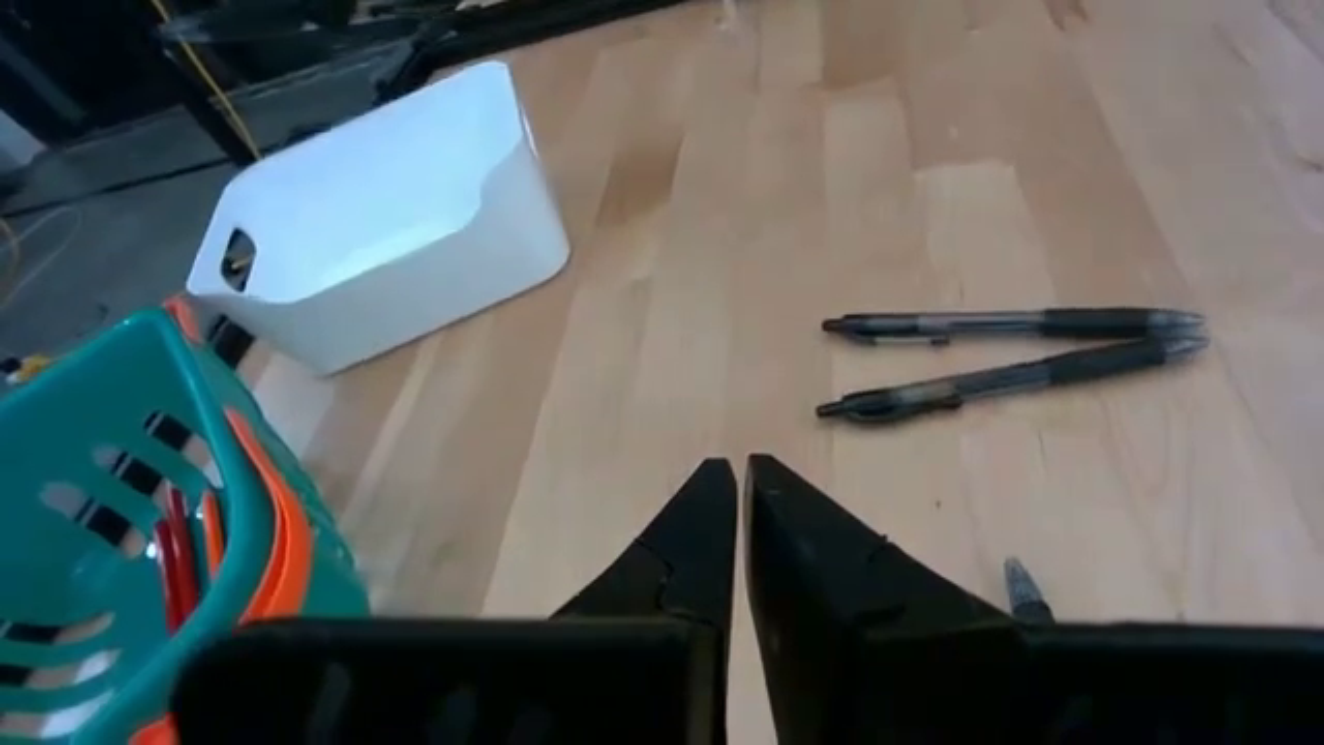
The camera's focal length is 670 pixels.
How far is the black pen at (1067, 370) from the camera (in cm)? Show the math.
True span ≈ 14.5 cm
Endpoints: (819, 417), (1207, 344)
Span in pixels = √((1207 - 819)² + (417 - 344)²) = 395 px
Distance = focal length · true span / span in pixels = 670 · 14.5 / 395 = 24.6 cm
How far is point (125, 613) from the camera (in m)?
0.32
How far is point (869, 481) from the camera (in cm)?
25.4
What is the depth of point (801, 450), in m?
0.27
